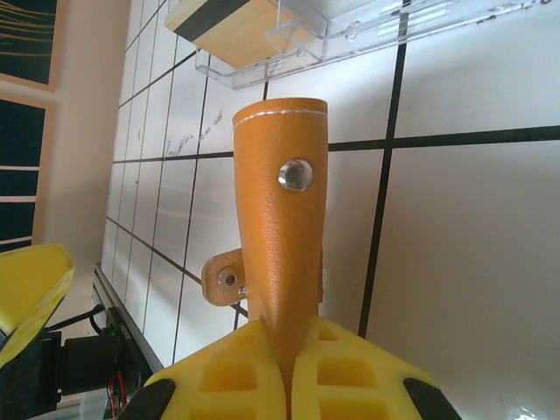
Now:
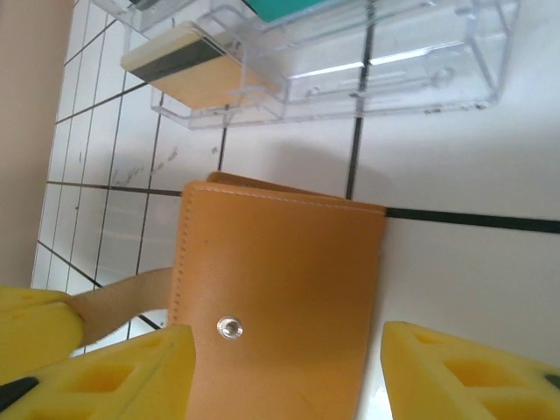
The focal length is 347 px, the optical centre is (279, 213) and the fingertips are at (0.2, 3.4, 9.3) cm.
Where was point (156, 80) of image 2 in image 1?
[198, 37]
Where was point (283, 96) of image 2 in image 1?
[324, 34]
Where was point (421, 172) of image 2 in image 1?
[471, 93]
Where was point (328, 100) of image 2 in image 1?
[369, 27]
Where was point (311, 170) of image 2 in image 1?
[351, 111]
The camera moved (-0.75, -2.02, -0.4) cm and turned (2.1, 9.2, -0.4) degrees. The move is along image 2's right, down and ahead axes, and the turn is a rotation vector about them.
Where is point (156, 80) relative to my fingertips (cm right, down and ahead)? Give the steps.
Match in image 1: (198, 37)
Lens distortion: small
Corrected for the turn = (198, 37) rotated by (-2.1, -9.2, 0.4) degrees = (140, 43)
Disparity in y = 43 - 80 = -37 px
Pixels from centre = 43 - 213 = -170 px
Depth = (focal length · move down - pixels from centre · move ahead) / disparity = (347 · (-2.02) - (-170) · (-0.4)) / (-37) = (-700.94 - 68) / (-37) = -768.94 / (-37) = 20.8 cm
Right of the camera ≈ -7.5 cm
Down from the camera ≈ -8.1 cm
From the fingertips = (right, down, depth) - fingertips = (-7.5, -8.1, 20.8) - (0.2, 3.4, 9.3) = (-7.7, -11.5, 11.5) cm
If I closed now, would that point be between the fingertips? no
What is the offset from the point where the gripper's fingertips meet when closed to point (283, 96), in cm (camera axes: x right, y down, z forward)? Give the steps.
Match in image 1: (324, 34)
Lens distortion: small
Corrected for the turn = (324, 34) rotated by (-2.1, -9.2, 0.4) degrees = (269, 51)
Disparity in y = 51 - 96 = -45 px
Pixels from centre = 51 - 213 = -162 px
Depth = (focal length · move down - pixels from centre · move ahead) / disparity = (347 · (-2.02) - (-162) · (-0.4)) / (-45) = (-700.94 - 64.8) / (-45) = -765.74 / (-45) = 17.0 cm
Right of the camera = (x - centre x) · depth / focal length = (283 - 279) · 17.0 / 347 = 0.2 cm
Down from the camera = (y - centre y) · depth / focal length = (96 - 213) · 17.0 / 347 = -5.7 cm
From the fingertips = (right, down, depth) - fingertips = (0.2, -5.7, 17.0) - (0.2, 3.4, 9.3) = (0.0, -9.1, 7.7) cm
If I closed now, would that point be between the fingertips? no
